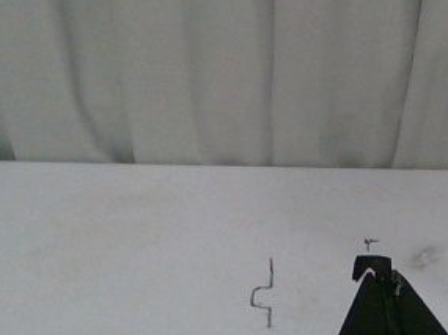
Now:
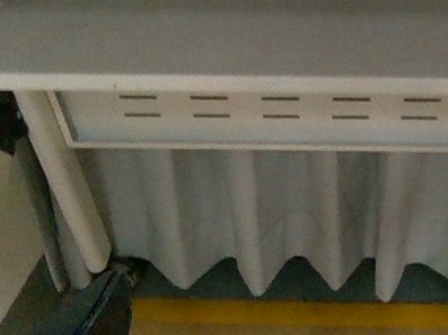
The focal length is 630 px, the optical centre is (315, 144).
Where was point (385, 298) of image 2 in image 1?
hidden
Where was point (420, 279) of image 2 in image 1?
hidden
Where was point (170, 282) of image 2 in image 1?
hidden
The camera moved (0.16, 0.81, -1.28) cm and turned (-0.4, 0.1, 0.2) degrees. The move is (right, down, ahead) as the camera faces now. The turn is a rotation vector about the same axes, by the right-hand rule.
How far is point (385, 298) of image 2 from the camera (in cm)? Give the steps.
In image 1: hidden, so can't triangulate
Depth ≈ 96.9 cm
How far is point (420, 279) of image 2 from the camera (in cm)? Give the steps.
In image 1: hidden, so can't triangulate
Depth ≈ 100.4 cm
